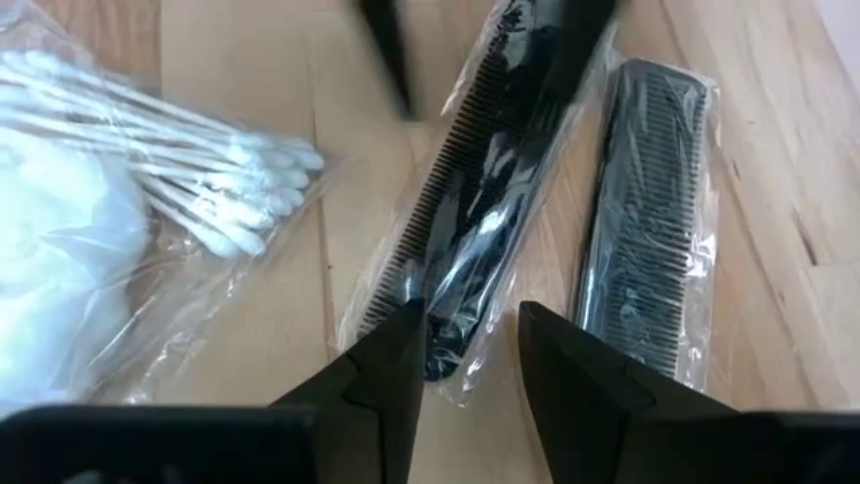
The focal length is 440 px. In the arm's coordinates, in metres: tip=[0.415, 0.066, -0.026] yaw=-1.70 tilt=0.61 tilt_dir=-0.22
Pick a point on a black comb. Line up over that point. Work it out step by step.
Black comb: pixel (454, 249)
Where the gripper would land: (471, 318)
Error right in the image ≈ -0.004 m
Error up in the image ≈ 0.018 m
Image right, in the arm's axes = (cos(yaw), sin(yaw)) = (cos(-1.70), sin(-1.70)) = (-0.129, -0.992)
Image up, in the arm's axes = (-sin(yaw), cos(yaw)) = (0.992, -0.129)
Move = error right × image right + error up × image up = -0.004 × (-0.129, -0.992) + 0.018 × (0.992, -0.129) = (0.018, 0.002) m
Goal = tip + move = (0.415, 0.066) + (0.018, 0.002) = (0.433, 0.068) m
Length of the move = √(0.018² + 0.002²) = 0.018 m
Lined up already (within 0.02 m)? 0.018 < 0.02, so yes
